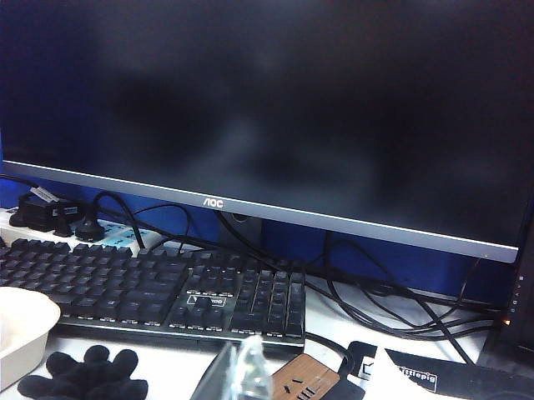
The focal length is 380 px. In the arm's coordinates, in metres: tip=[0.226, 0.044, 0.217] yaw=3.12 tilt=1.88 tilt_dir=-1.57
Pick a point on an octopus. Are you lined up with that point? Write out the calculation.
Octopus: at (85, 377)
Where the gripper would land if it went straight down: below the picture
Error right in the picture ≈ -0.126 m
Error up in the picture ≈ 0.163 m
Picture right, in the arm's axes = (cos(yaw), sin(yaw)) = (cos(3.12), sin(3.12)) = (-1.000, 0.022)
Picture up, in the arm's axes = (-sin(yaw), cos(yaw)) = (-0.022, -1.000)
Move = error right * picture right + error up * picture up = -0.126 * (-1.000, 0.022) + 0.163 * (-0.022, -1.000) = (0.122, -0.166) m
New position = tip + move = (0.226, 0.044) + (0.122, -0.166) = (0.348, -0.122) m
Length of the move = sqrt(0.122^2 + (-0.166)^2) = 0.206 m
Lined up (within 0.02 m)? 0.206 >= 0.02, so no
